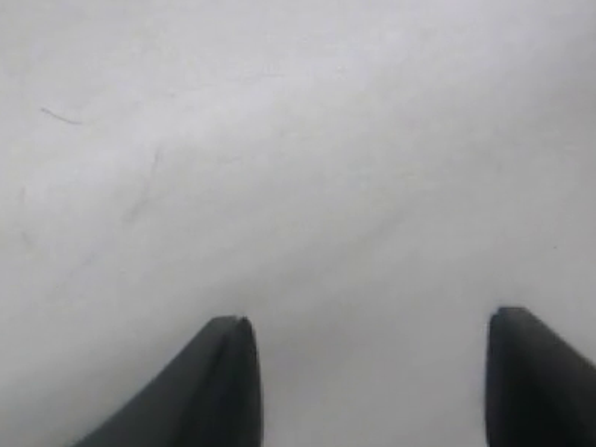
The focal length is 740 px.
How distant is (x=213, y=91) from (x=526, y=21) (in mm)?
101

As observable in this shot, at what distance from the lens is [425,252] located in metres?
0.232

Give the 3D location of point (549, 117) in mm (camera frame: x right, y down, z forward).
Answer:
(81, -34, 233)

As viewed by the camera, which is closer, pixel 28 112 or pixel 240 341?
pixel 240 341

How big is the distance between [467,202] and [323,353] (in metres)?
0.065

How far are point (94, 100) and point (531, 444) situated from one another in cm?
16.5

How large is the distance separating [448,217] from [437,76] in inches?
1.75

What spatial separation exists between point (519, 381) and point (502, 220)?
0.142m

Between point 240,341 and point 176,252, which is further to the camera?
point 176,252

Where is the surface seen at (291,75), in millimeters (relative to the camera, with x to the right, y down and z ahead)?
(-2, -45, 224)

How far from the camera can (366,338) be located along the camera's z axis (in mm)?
231

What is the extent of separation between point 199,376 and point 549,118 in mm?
174

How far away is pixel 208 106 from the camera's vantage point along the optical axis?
8.74 inches

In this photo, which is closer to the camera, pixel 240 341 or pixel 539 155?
pixel 240 341

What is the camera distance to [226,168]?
0.224 metres

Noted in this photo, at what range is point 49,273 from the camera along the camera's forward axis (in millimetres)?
220

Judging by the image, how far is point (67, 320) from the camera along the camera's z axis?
222 mm

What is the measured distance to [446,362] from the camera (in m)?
0.235

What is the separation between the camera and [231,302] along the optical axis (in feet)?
0.743

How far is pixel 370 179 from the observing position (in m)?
0.229

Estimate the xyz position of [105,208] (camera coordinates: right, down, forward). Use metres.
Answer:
(-0.055, -0.004, 0.221)
